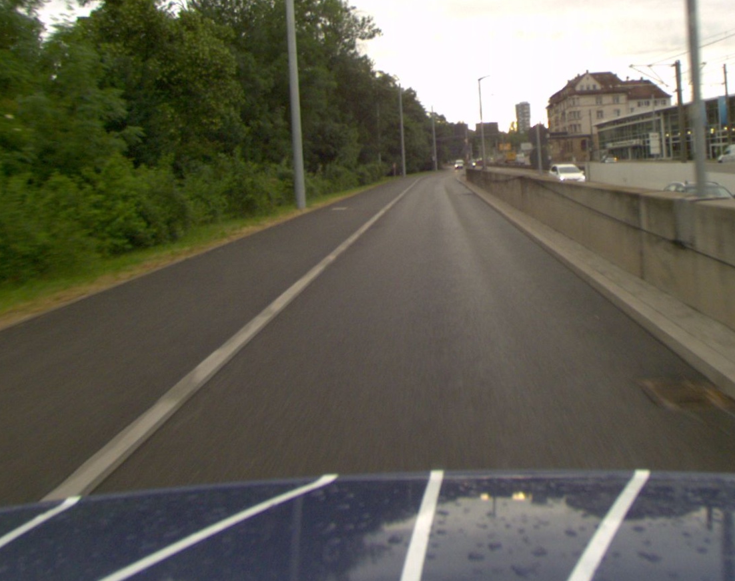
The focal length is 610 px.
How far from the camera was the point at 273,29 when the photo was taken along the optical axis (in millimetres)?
38045

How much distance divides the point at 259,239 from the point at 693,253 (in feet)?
35.1

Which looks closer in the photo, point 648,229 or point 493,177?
point 648,229

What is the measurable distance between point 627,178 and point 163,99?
2688 centimetres

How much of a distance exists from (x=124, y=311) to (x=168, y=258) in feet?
15.4

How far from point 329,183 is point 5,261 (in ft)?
83.5

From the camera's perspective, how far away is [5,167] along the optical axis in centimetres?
1143

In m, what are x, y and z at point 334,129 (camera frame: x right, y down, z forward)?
(-2.10, -11.30, 41.97)

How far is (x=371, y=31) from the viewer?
2001 inches

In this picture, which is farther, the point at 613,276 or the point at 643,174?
the point at 643,174

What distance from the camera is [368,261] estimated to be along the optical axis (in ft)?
35.1

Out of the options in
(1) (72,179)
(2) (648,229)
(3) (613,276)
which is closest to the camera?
(2) (648,229)

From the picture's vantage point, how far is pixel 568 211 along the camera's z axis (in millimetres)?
10146

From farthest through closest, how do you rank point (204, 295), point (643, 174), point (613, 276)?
point (643, 174) → point (204, 295) → point (613, 276)

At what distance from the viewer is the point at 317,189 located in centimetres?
2982

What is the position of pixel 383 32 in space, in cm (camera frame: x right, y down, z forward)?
(159, -2267, 5076)

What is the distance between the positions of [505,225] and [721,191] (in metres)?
14.0

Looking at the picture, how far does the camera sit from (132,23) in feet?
68.9

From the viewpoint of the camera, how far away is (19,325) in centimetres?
750

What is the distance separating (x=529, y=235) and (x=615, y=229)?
16.3ft

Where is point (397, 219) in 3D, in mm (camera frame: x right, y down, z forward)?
(980, -2139, 17969)

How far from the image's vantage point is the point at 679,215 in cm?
530
